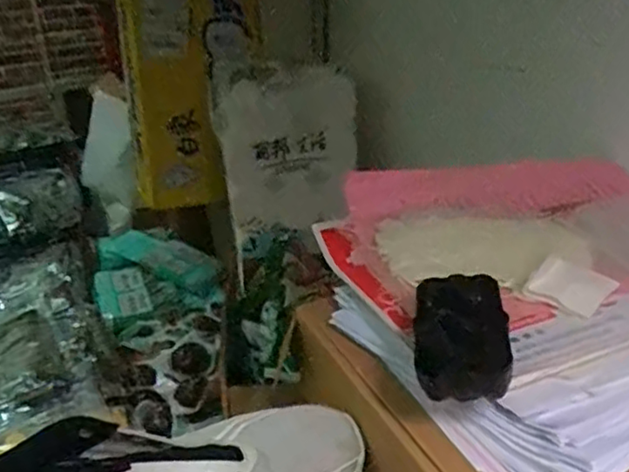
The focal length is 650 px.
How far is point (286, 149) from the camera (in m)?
0.976
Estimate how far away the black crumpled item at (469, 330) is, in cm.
38.8
